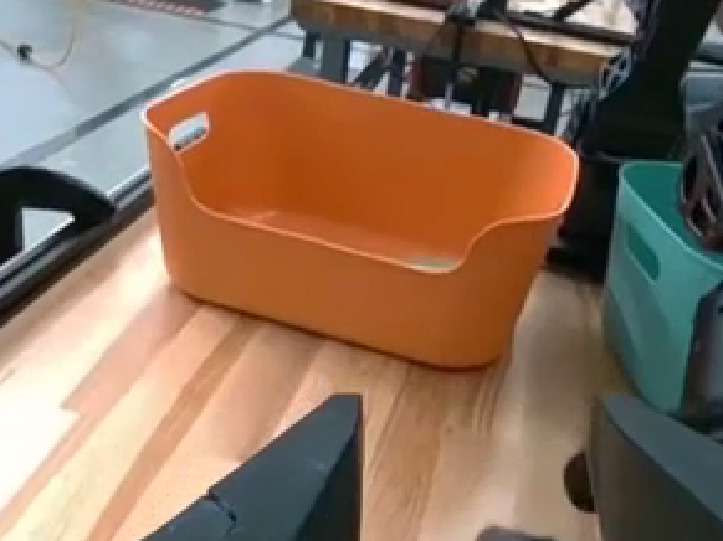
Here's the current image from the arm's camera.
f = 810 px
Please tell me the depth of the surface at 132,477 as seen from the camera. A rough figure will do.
Looks like 41 centimeters.

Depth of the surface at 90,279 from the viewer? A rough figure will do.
Roughly 57 centimeters.

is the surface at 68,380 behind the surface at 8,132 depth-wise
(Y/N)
N.

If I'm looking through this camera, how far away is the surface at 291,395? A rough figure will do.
About 48 centimeters.

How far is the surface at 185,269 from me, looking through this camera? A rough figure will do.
I'd say 54 centimeters.

